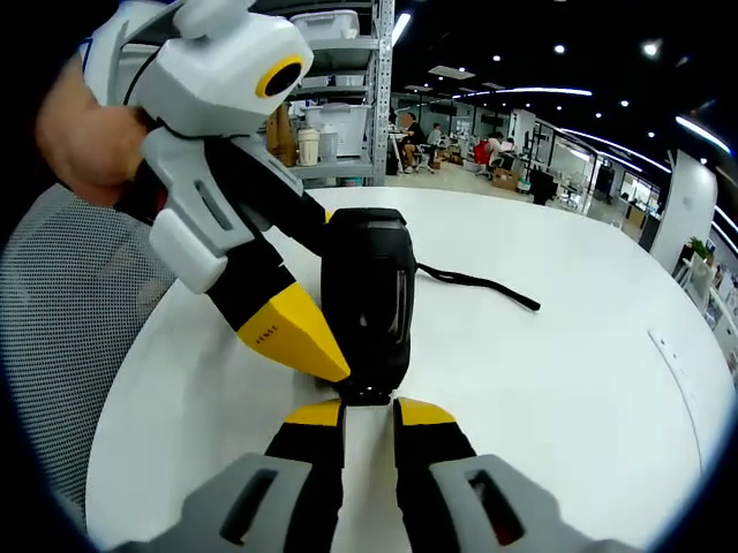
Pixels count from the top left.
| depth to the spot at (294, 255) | 251 mm. |
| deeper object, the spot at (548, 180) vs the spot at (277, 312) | The spot at (548, 180). |
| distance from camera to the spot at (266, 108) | 104 mm. |
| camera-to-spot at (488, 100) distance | 4327 mm. |
